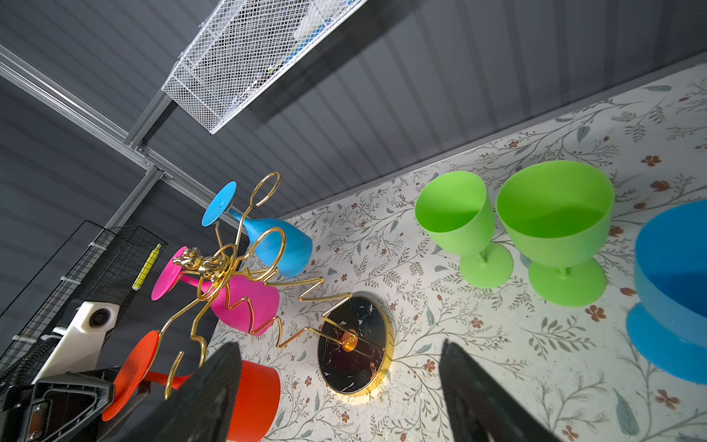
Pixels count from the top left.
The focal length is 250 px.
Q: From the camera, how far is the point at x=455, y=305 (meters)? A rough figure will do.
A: 0.39 meters
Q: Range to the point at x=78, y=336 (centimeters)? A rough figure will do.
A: 28 centimeters
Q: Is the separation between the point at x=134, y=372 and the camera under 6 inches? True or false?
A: False
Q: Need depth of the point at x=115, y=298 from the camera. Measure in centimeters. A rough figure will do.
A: 57 centimeters
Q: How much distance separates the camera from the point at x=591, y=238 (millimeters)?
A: 206 millimeters
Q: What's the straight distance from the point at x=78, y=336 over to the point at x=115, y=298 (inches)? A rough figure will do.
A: 15 inches
